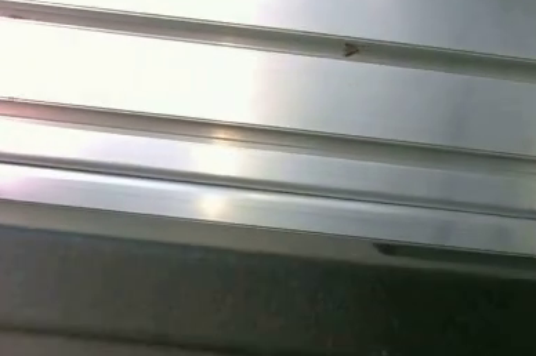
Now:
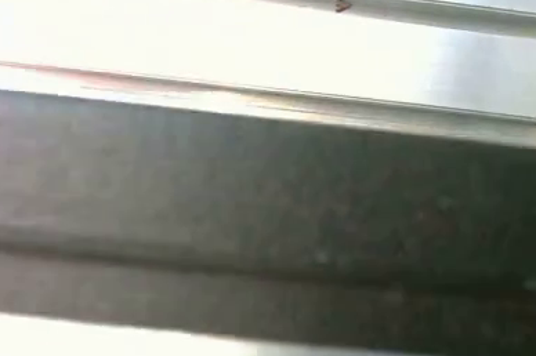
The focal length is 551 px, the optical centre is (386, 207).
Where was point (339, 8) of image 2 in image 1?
[347, 53]
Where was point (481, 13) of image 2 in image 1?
[482, 58]
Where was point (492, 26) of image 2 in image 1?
[492, 71]
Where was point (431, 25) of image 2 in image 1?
[436, 69]
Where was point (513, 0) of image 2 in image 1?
[511, 47]
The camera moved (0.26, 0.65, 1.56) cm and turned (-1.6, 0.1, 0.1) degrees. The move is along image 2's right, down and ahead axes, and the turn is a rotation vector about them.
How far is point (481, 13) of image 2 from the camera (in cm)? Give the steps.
In image 1: (482, 58)
Lens distortion: small
Without the rotation = (482, 58) rotated by (1.6, -0.1, -0.1) degrees = (481, 41)
Shift in y = 41 - 13 = 28 px
Pixels from centre = 41 - 207 = -166 px
Depth = (focal length * move down - pixels from centre * move ahead) / shift = (551 * 0.65 - (-166) * 1.56) / 28 = (358.15 - (-258.96)) / 28 = 617.11 / 28 = 22.0 cm
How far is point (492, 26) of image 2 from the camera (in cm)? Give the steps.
In image 1: (492, 71)
Lens distortion: small
Without the rotation = (492, 71) rotated by (1.6, -0.1, -0.1) degrees = (492, 54)
Shift in y = 54 - 26 = 28 px
Pixels from centre = 54 - 207 = -153 px
Depth = (focal length * move down - pixels from centre * move ahead) / shift = (551 * 0.65 - (-153) * 1.56) / 28 = (358.15 - (-238.68)) / 28 = 596.83 / 28 = 21.3 cm
